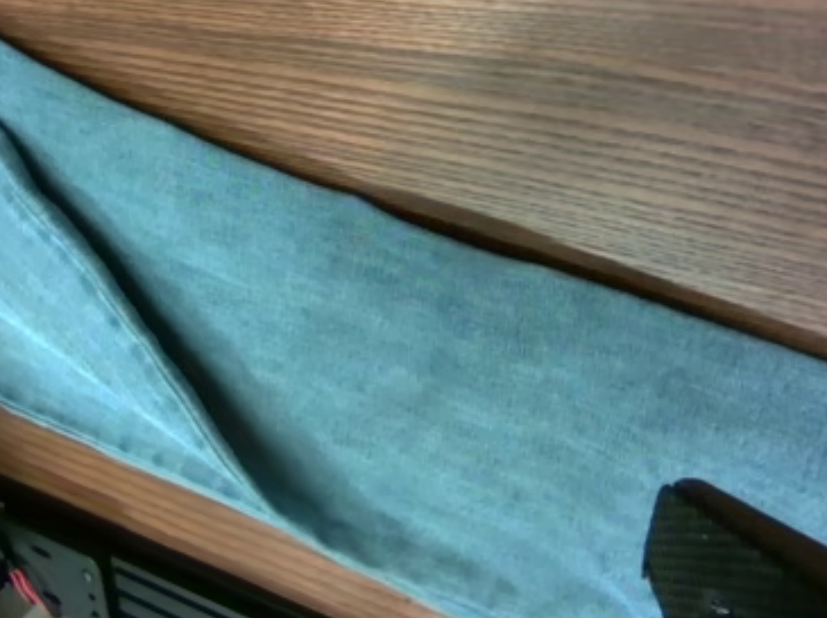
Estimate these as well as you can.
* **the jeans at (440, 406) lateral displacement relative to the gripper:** Right 5.2 centimetres
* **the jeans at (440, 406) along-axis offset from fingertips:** 16.8 centimetres
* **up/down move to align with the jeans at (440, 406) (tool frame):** Down 10.7 centimetres
